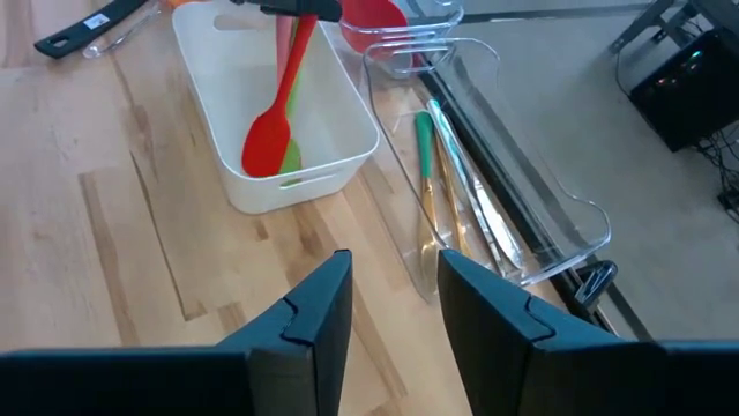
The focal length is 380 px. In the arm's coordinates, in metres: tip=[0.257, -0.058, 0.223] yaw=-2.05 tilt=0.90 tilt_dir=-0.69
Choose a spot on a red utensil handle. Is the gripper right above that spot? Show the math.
Red utensil handle: pixel (306, 23)
Going straight down, the gripper lands at: (308, 363)
Gap right in the picture ≈ -0.037 m
Gap up in the picture ≈ 0.247 m
Picture right, in the arm's axes = (cos(yaw), sin(yaw)) = (cos(-2.05), sin(-2.05)) = (-0.461, -0.887)
Picture up, in the arm's axes = (-sin(yaw), cos(yaw)) = (0.887, -0.461)
Move = gap right × picture right + gap up × picture up = -0.037 × (-0.461, -0.887) + 0.247 × (0.887, -0.461) = (0.236, -0.081) m
New position = tip + move = (0.257, -0.058) + (0.236, -0.081) = (0.493, -0.139) m
Distance to move = √(0.236² + (-0.081)²) = 0.250 m
Lined up (within 0.02 m)? 0.250 ≥ 0.02, so no
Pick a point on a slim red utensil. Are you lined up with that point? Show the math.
Slim red utensil: pixel (268, 138)
Going straight down, the gripper lands at: (308, 363)
Gap right in the picture ≈ -0.057 m
Gap up in the picture ≈ 0.183 m
Picture right, in the arm's axes = (cos(yaw), sin(yaw)) = (cos(-2.05), sin(-2.05)) = (-0.461, -0.887)
Picture up, in the arm's axes = (-sin(yaw), cos(yaw)) = (0.887, -0.461)
Move = gap right × picture right + gap up × picture up = -0.057 × (-0.461, -0.887) + 0.183 × (0.887, -0.461) = (0.189, -0.034) m
New position = tip + move = (0.257, -0.058) + (0.189, -0.034) = (0.446, -0.092) m
Distance to move = √(0.189² + (-0.034)²) = 0.192 m
Lined up (within 0.02 m)? 0.192 ≥ 0.02, so no
